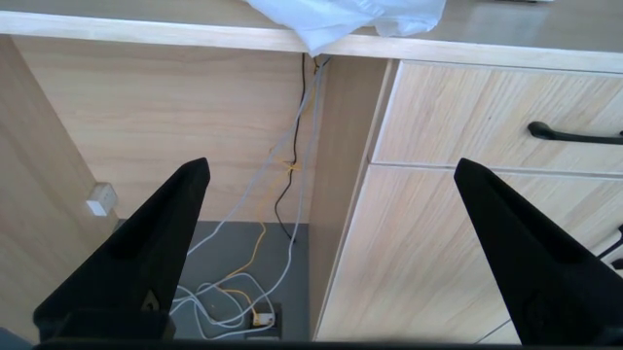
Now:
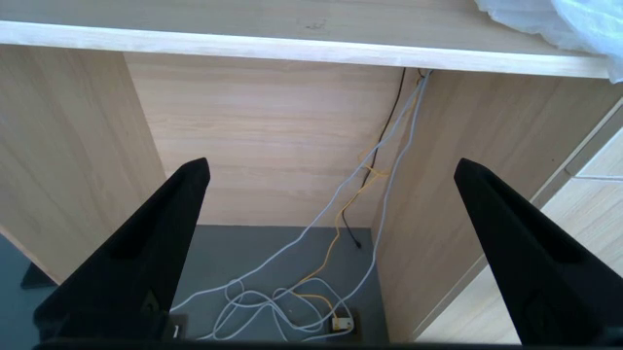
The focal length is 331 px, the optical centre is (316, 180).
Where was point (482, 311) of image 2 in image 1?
[369, 304]
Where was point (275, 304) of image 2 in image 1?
[197, 299]
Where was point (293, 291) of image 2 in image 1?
[218, 286]
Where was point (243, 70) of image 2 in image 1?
[143, 60]
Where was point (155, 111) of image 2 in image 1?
[62, 101]
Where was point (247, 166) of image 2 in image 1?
[169, 159]
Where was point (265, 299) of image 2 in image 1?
[187, 294]
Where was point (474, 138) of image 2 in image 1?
[341, 128]
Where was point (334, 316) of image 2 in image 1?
[253, 311]
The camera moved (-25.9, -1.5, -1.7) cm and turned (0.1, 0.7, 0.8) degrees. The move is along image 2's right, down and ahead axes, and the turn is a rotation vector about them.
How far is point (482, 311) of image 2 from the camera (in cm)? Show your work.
Match in image 1: (369, 304)
Lens distortion: small
Without the rotation = (369, 304) rotated by (-0.1, -0.7, -0.8) degrees = (367, 304)
Shift in x = 367 - 482 = -115 px
Pixels from centre = 367 - 316 = 51 px
Depth = (focal length * move right - pixels from centre * move ahead) / shift = (331 * (-25.9) - 51 * (-1.7)) / (-115) = (-8572.9 - (-86.7)) / (-115) = -8486.2 / (-115) = 73.8 cm
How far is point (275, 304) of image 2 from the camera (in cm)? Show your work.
Match in image 1: (197, 299)
Lens distortion: small
Without the rotation = (197, 299) rotated by (-0.1, -0.7, -0.8) degrees = (194, 302)
Shift in x = 194 - 275 = -81 px
Pixels from centre = 194 - 316 = -122 px
Depth = (focal length * move right - pixels from centre * move ahead) / shift = (331 * (-25.9) - (-122) * (-1.7)) / (-81) = (-8572.9 - 207.4) / (-81) = -8780.3 / (-81) = 108.4 cm
